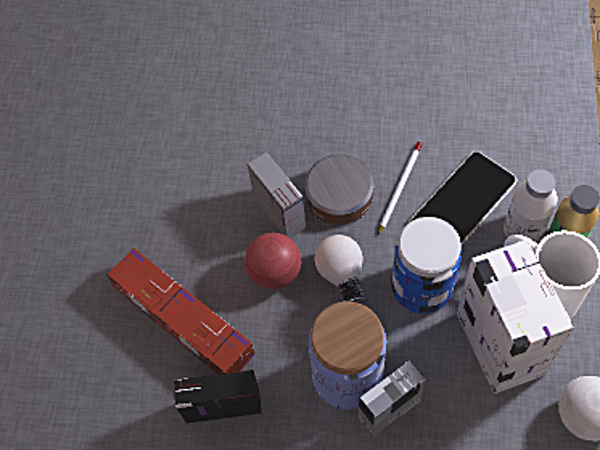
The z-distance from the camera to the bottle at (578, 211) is 97.6 cm.
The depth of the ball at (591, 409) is 91.8 cm.
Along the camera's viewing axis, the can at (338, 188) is 108.2 cm out.
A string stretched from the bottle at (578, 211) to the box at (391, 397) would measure 29.2 cm.
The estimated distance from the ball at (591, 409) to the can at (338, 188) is 37.8 cm.
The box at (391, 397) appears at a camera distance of 91.6 cm.
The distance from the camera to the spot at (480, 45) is 121.3 cm.
